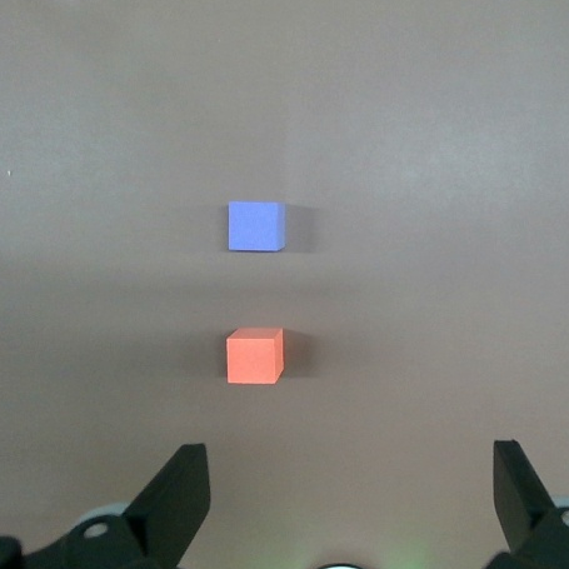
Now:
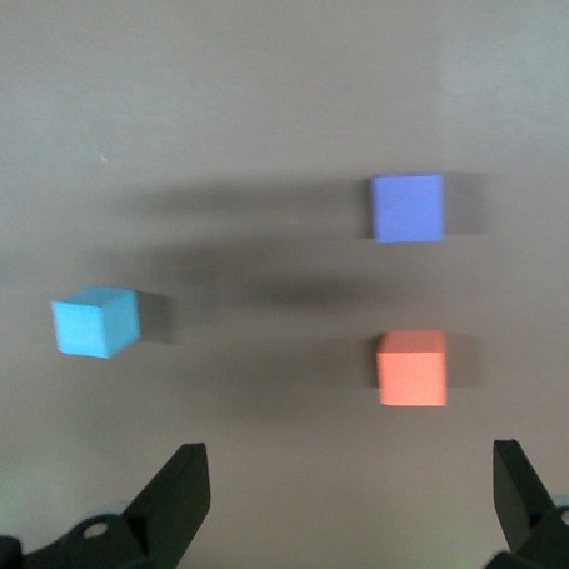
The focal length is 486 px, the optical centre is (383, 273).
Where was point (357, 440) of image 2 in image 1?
[210, 425]
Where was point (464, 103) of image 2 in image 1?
[303, 155]
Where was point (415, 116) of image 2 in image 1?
[268, 162]
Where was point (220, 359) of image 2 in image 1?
[94, 350]
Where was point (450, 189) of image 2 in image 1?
[292, 217]
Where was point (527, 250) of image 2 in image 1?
[348, 266]
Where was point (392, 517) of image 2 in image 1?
[237, 498]
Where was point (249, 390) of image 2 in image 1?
[117, 379]
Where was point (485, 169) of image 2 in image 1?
[318, 204]
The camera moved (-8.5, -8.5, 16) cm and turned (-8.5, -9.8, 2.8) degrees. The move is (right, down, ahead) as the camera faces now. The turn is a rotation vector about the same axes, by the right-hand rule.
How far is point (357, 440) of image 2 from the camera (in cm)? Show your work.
Match in image 1: (210, 425)
Lens distortion: small
With the camera's turn undone = (210, 425) rotated by (8.5, 9.8, -2.8) degrees = (309, 350)
Disparity in y = 350 - 440 = -90 px
Pixels from centre = 350 - 273 = 77 px
Depth = (focal length * move down - pixels from centre * move ahead) / disparity = (486 * (-8.5) - 77 * 16) / (-90) = (-4131 - 1232) / (-90) = -5363 / (-90) = 59.6 cm
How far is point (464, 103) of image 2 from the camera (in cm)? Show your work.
Match in image 1: (303, 155)
Lens distortion: small
With the camera's turn undone = (303, 155) rotated by (8.5, 9.8, -2.8) degrees = (378, 80)
Disparity in x = 378 - 464 = -86 px
Pixels from centre = 378 - 383 = -5 px
Depth = (focal length * move right - pixels from centre * move ahead) / disparity = (486 * (-8.5) - (-5) * 16) / (-86) = (-4131 - (-80)) / (-86) = -4051 / (-86) = 47.1 cm
